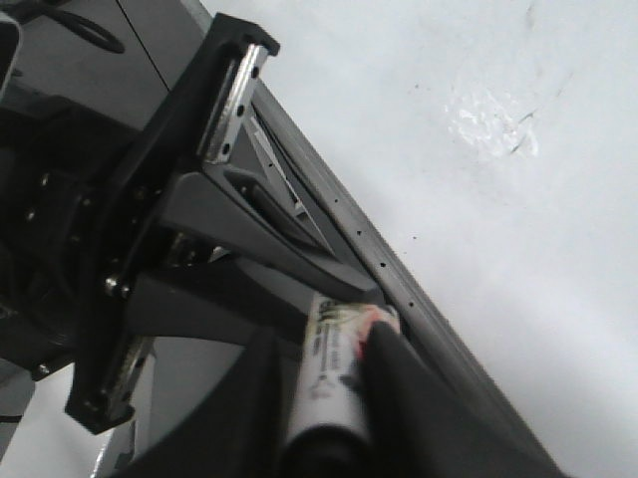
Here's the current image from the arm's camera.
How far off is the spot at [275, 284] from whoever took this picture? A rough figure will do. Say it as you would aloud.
One hundred sixty millimetres
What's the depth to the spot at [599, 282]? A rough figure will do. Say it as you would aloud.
Two hundred sixteen millimetres
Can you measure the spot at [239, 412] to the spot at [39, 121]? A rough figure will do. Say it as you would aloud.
One hundred forty-four millimetres
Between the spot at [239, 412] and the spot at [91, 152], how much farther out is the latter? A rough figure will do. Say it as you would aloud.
Eighty-six millimetres
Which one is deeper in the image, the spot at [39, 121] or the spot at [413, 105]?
The spot at [413, 105]
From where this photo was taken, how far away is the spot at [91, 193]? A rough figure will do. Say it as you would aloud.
One hundred fifty-six millimetres
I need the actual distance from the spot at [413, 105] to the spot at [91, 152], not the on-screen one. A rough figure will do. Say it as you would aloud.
One hundred ninety-four millimetres
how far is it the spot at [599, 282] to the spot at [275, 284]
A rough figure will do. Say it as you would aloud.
One hundred forty-eight millimetres
